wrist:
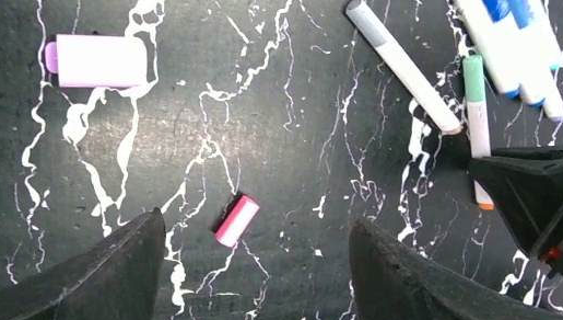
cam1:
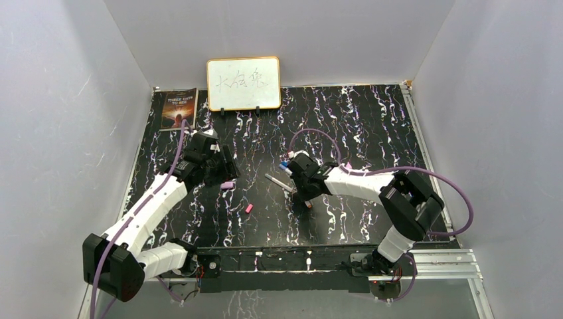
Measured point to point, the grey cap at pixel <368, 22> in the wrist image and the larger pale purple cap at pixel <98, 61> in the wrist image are 0.151 m apart.
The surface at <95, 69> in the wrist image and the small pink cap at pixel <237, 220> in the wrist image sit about 0.121 m from each other.
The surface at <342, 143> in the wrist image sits 0.305 m from the camera.
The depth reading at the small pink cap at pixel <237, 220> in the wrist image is 0.284 m.
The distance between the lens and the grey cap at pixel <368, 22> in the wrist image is 0.275 m.
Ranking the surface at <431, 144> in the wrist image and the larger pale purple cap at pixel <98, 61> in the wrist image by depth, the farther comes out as the surface at <431, 144> in the wrist image.
